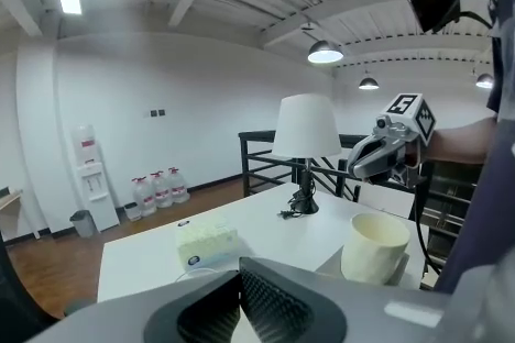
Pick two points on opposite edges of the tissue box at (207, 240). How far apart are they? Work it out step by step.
Actual size ≈ 12.8 cm
Endpoints: (176, 247), (237, 235)
Size in the image = √((237 - 176)² + (247 - 235)²) = 62 px
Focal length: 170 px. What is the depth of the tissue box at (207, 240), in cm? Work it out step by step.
Distance from the camera = focal length × actual size / size in the image = 170 × 12.8 / 62 = 35.1 cm
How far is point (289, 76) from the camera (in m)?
3.15
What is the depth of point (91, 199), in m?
1.70
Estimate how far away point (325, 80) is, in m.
3.72
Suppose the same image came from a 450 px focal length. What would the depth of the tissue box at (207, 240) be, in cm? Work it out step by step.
Distance from the camera = focal length × actual size / size in the image = 450 × 12.8 / 62 = 92.9 cm
